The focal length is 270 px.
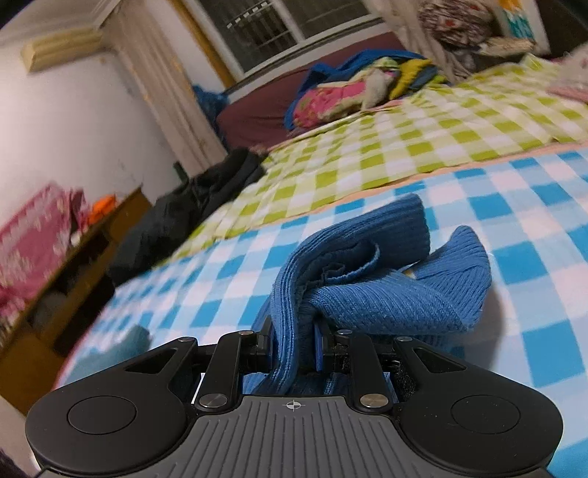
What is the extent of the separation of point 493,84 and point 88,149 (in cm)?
241.9

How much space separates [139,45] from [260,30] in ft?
3.604

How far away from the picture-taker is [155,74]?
5.807ft

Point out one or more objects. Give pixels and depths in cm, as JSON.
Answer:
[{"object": "green-and-white checked blanket", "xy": [386, 147], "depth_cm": 59.1}, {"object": "fleecy blue-and-white checked blanket", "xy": [515, 235], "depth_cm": 24.7}, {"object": "wooden cabinet", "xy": [66, 279], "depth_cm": 95.3}]

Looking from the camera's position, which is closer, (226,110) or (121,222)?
(121,222)

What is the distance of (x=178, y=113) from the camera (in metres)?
1.930

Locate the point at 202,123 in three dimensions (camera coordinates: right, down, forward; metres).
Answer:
(-0.768, -1.094, 2.027)

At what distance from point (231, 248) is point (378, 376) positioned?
52.9cm

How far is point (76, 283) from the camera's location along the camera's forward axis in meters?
0.957

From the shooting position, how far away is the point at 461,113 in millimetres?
561

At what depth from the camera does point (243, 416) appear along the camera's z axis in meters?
0.053

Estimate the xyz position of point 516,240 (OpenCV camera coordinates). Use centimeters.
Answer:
(25.8, -1.6, 24.1)

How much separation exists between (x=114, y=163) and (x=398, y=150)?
6.818ft

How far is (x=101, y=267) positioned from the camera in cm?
107.6

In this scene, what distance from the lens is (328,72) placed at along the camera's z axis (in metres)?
1.506

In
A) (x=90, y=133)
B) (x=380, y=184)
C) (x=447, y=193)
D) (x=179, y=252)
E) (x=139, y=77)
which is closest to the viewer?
(x=447, y=193)

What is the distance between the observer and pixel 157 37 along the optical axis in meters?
1.625

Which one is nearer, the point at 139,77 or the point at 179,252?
the point at 179,252
